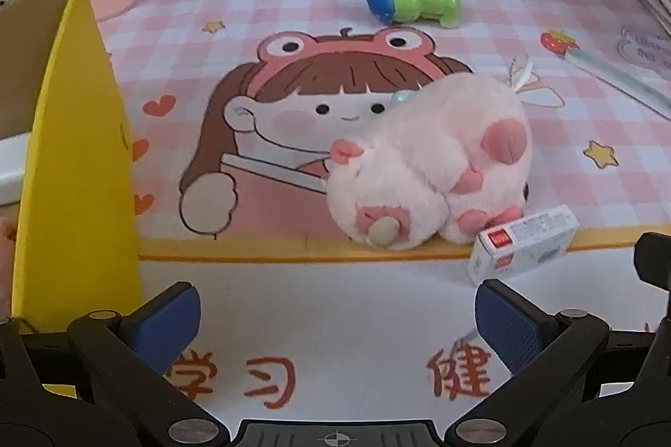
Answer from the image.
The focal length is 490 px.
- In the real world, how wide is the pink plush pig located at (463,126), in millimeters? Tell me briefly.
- The pink plush pig located at (463,126) measures 97 mm across.
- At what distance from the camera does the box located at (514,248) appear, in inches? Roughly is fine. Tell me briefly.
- The z-distance from the camera to the box located at (514,248) is 9 in.
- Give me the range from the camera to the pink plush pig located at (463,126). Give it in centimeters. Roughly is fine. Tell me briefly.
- The pink plush pig located at (463,126) lies at roughly 22 cm from the camera.
